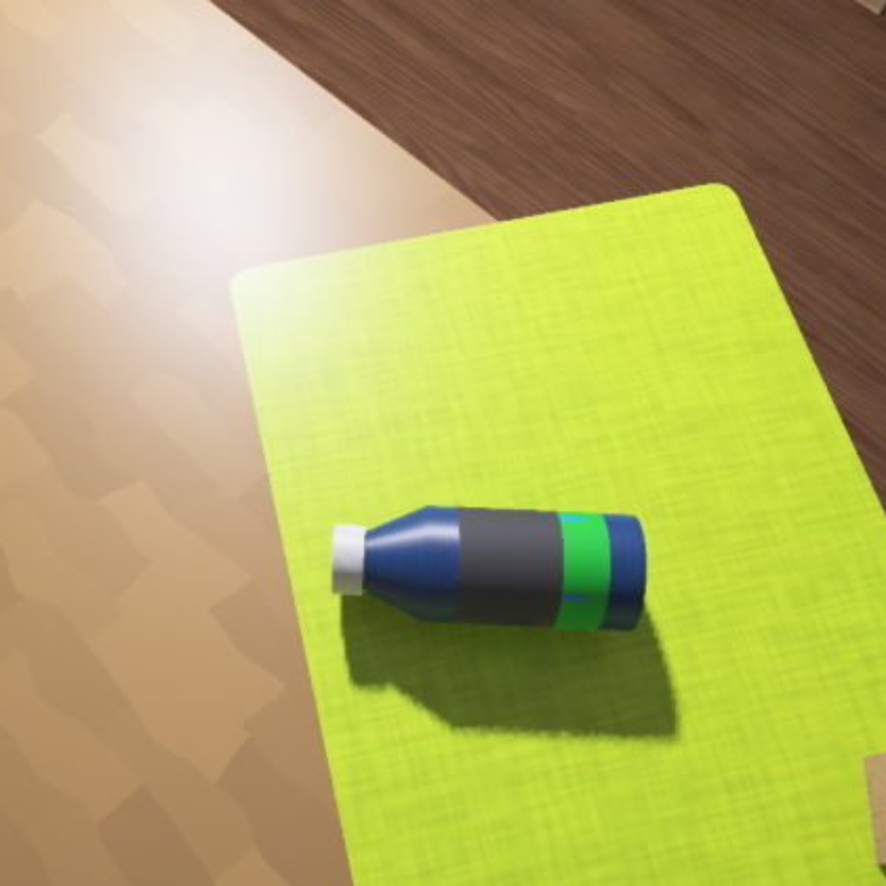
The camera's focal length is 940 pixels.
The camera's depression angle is 64°.
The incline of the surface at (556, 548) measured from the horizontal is 2°.
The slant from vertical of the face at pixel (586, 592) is 51°.
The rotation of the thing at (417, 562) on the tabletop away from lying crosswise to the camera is 1°.
